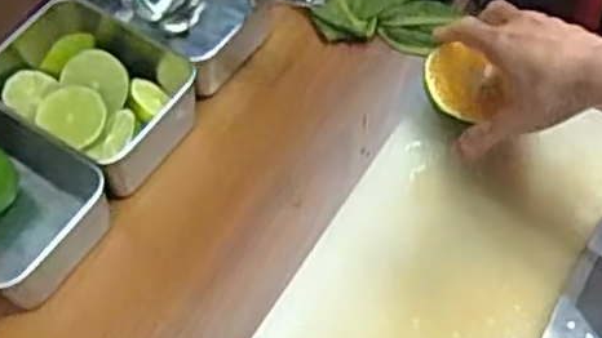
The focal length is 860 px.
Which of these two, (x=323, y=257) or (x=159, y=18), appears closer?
(x=323, y=257)

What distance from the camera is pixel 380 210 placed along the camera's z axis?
62.0cm

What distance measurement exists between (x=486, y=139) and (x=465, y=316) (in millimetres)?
121

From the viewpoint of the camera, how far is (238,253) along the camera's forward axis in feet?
2.008

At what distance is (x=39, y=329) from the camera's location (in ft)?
1.889

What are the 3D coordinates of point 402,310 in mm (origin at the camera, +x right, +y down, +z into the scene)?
(70, 97, 581)

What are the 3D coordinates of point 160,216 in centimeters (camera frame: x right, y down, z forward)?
(-10.1, 3.4, 62.0)

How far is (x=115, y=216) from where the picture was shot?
620mm

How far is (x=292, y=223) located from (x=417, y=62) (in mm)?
168

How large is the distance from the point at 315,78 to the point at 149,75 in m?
0.130

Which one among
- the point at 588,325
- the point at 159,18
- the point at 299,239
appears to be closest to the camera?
the point at 588,325

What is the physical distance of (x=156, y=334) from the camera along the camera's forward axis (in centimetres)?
57.3

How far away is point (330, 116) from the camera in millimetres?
668

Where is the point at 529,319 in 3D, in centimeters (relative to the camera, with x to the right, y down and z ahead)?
(15.4, 10.2, 56.9)

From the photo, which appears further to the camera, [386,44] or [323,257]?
[386,44]

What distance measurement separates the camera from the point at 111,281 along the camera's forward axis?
59.1 centimetres

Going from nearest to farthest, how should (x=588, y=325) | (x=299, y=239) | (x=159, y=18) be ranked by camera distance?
(x=588, y=325) → (x=299, y=239) → (x=159, y=18)

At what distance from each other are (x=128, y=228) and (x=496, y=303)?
264mm

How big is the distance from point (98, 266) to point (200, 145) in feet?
0.396

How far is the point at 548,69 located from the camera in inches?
20.91

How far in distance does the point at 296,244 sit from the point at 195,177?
90mm

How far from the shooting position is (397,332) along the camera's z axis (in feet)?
1.875
